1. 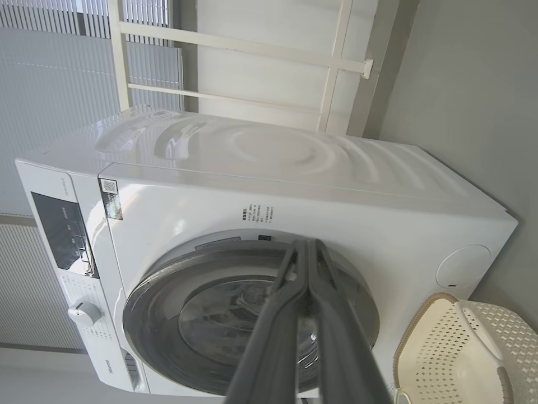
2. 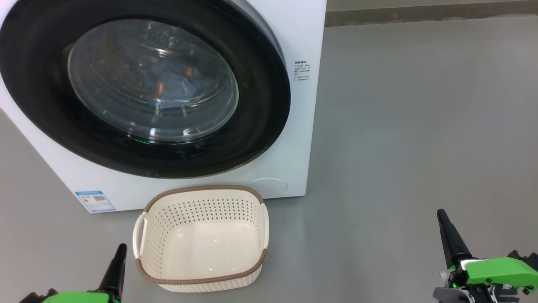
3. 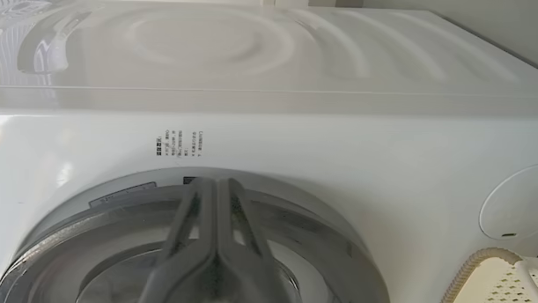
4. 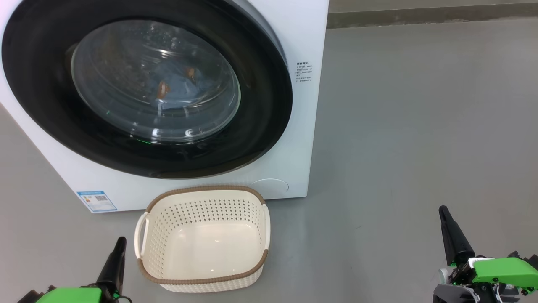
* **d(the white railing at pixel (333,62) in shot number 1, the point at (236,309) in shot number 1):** 93.5 cm
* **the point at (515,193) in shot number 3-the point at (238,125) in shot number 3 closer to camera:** the point at (238,125) in shot number 3
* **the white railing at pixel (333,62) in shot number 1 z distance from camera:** 101.2 cm
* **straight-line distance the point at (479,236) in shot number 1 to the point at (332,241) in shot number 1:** 25.0 cm
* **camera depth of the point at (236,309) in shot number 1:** 52.4 cm
